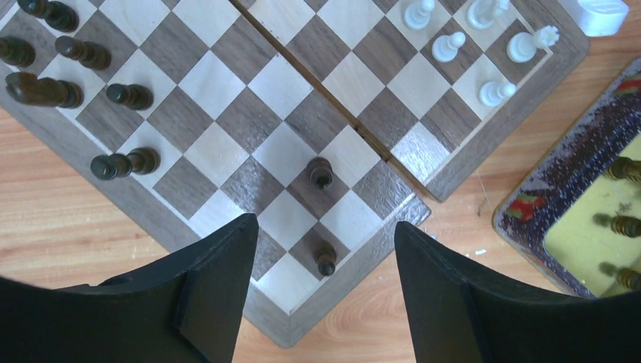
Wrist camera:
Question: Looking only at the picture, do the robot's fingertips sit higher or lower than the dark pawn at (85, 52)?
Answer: Lower

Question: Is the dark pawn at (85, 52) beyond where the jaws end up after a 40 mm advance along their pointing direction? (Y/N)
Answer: Y

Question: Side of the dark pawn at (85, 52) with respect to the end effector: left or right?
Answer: Left

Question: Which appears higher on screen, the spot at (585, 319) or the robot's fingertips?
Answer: The robot's fingertips

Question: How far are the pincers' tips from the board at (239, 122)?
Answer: 10 cm

